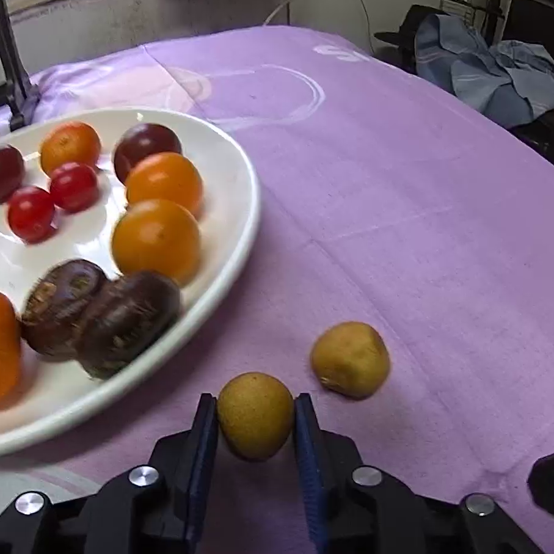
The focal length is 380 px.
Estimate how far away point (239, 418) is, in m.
0.110
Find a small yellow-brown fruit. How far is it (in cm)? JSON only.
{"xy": [256, 423], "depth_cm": 10.9}
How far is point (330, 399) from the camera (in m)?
0.134
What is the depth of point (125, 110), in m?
0.232
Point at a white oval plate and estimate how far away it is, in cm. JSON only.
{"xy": [235, 254], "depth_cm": 13.4}
